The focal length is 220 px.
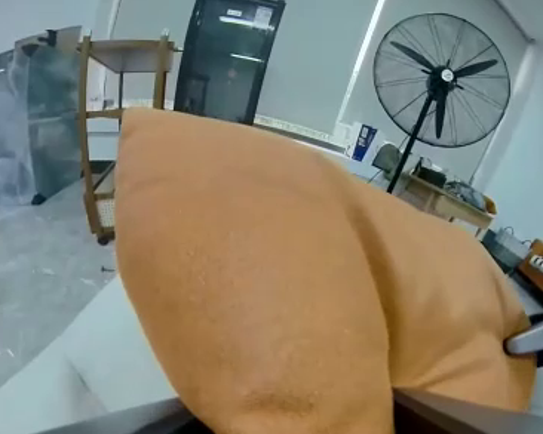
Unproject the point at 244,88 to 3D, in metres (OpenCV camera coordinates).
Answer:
(-0.135, -0.610, 1.050)

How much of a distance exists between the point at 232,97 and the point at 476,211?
72.88 inches

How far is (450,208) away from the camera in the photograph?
134.7 cm

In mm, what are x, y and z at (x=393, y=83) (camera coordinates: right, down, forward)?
(640, -782, 1121)

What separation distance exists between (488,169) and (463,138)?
1.487 metres

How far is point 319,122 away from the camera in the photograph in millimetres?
1784

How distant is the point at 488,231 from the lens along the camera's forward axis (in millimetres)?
2003

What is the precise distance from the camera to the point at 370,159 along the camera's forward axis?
5.842ft

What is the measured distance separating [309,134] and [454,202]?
1.213 m

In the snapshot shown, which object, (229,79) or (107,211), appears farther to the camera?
(229,79)

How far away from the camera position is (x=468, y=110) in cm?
97.5

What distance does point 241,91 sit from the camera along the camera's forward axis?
1056 mm

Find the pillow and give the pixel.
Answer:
[270,328]

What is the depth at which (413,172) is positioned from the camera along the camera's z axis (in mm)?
1678

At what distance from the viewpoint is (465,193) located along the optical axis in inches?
59.06

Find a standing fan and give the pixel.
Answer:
(441,76)

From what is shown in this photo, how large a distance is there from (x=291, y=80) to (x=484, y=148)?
83.83 inches
